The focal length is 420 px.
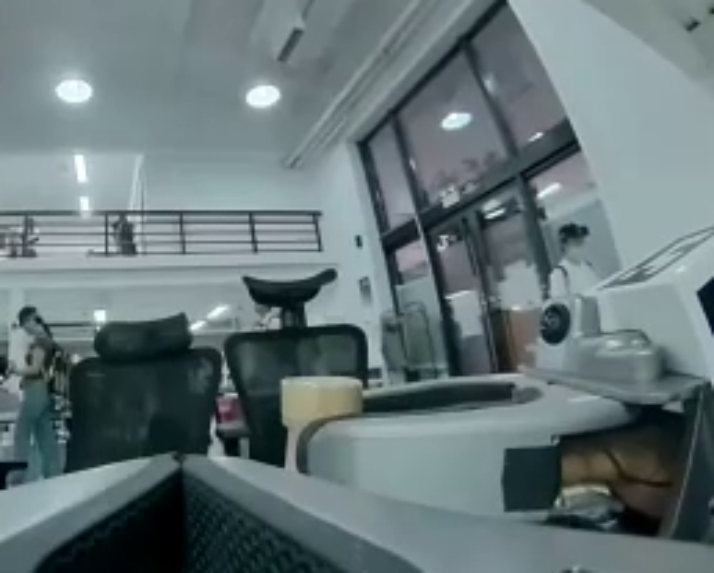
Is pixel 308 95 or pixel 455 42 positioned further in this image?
pixel 308 95

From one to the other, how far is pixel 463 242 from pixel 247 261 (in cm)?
327.2

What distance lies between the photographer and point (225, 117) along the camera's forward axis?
22.469 feet

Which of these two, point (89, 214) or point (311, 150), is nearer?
point (89, 214)

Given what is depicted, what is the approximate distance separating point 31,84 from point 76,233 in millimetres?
2595

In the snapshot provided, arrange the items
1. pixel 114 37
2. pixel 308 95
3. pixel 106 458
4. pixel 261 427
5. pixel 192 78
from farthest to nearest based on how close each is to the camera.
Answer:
pixel 308 95, pixel 192 78, pixel 114 37, pixel 261 427, pixel 106 458

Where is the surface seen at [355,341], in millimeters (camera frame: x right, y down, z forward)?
(-1, 207, 1626)

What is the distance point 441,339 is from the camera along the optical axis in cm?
609.1

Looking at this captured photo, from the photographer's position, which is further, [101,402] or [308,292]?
[308,292]

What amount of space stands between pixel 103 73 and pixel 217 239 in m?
3.354

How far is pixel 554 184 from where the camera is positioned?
469.7 cm

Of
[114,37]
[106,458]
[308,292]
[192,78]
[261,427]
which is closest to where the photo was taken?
[106,458]

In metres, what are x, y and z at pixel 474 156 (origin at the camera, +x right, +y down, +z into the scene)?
(1.559, -1.615, 5.537)

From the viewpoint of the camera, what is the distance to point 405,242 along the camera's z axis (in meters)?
6.719

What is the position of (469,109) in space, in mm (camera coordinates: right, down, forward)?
(1557, -2234, 5503)

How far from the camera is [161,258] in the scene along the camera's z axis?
586.9 cm

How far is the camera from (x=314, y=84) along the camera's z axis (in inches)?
264.20

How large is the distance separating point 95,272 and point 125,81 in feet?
10.252

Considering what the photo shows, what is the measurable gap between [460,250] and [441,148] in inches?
56.74

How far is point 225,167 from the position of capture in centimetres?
741.3

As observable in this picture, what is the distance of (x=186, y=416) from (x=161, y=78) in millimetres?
6228

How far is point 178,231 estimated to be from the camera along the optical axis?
257.73 inches

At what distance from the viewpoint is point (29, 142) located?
5464 mm
